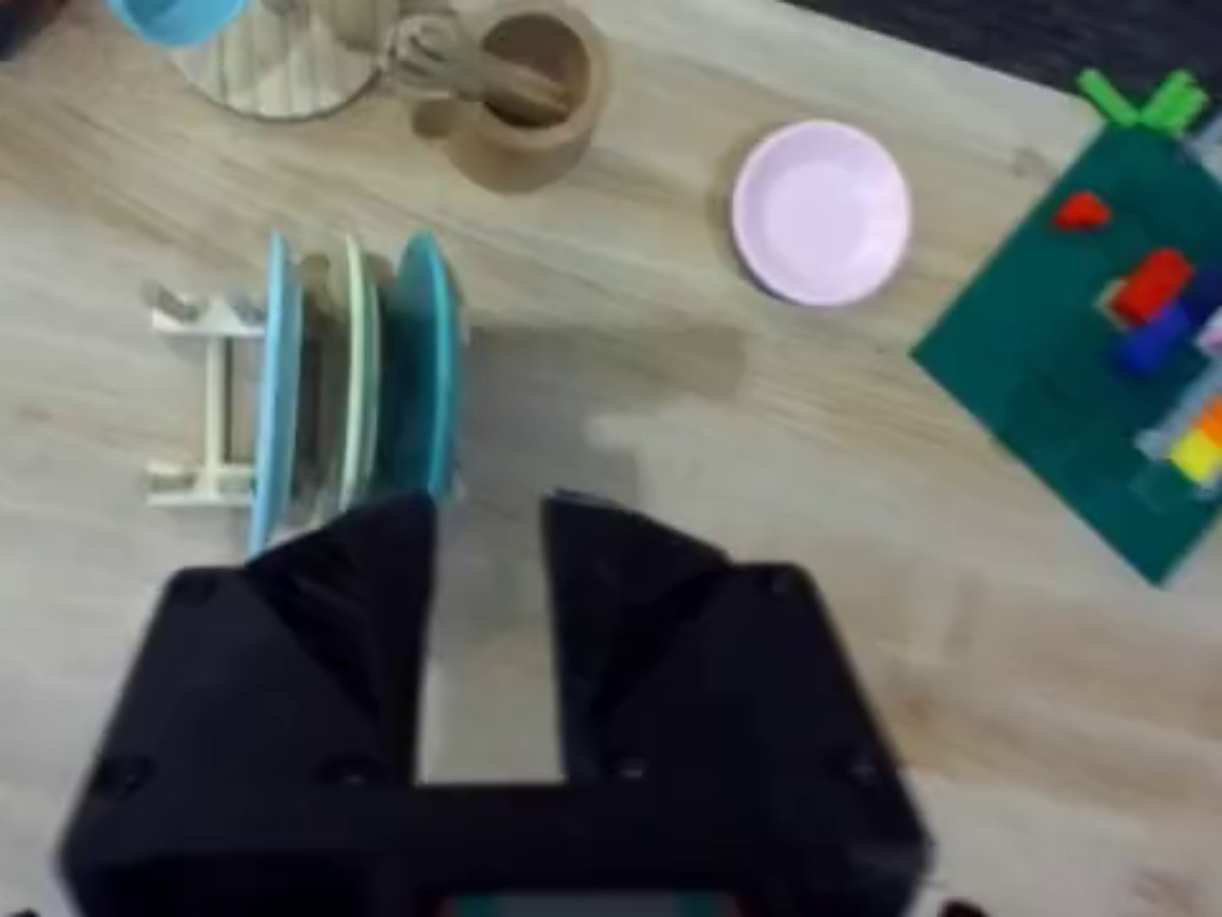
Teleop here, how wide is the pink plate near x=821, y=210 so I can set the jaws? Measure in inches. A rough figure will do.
3 inches
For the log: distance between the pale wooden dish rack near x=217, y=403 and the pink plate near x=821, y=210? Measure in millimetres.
268 millimetres
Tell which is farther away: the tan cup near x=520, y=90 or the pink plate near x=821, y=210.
the pink plate
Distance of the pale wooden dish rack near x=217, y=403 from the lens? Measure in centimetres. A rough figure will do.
37 centimetres
